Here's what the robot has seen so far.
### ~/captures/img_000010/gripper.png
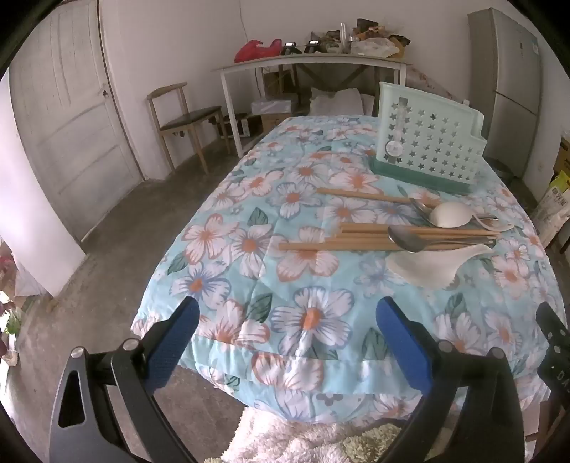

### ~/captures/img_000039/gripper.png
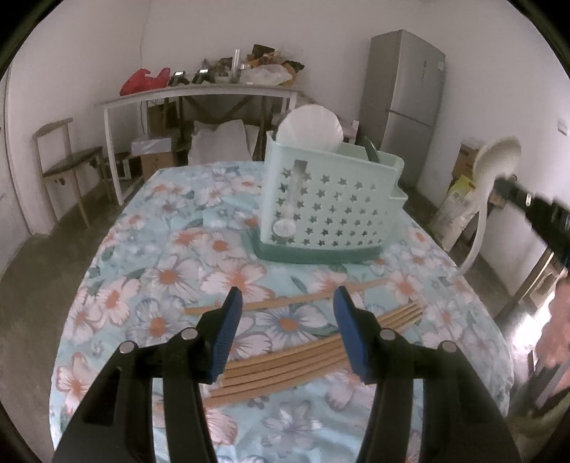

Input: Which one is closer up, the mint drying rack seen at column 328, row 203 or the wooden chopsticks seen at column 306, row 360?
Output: wooden chopsticks
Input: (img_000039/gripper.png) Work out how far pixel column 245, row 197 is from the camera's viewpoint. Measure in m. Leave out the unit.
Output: 0.348
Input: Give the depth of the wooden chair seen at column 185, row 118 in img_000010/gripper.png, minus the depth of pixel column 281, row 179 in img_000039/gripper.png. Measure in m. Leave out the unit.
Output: 1.126
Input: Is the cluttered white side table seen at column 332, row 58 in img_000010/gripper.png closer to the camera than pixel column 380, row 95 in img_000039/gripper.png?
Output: Yes.
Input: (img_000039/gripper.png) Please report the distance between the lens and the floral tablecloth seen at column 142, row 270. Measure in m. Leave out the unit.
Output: 0.201
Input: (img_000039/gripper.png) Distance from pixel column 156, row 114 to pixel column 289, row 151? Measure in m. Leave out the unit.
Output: 1.860
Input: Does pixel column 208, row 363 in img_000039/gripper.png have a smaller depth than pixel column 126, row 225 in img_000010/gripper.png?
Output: Yes.
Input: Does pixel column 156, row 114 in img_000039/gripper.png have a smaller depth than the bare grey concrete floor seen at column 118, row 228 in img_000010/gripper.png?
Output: No.
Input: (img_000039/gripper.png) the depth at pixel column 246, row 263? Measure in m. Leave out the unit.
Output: 0.242
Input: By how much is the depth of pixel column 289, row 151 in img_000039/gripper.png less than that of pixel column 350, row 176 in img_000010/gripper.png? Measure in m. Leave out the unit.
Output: 0.100
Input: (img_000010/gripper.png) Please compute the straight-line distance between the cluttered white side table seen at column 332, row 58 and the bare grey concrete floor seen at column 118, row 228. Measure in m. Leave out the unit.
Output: 1.640
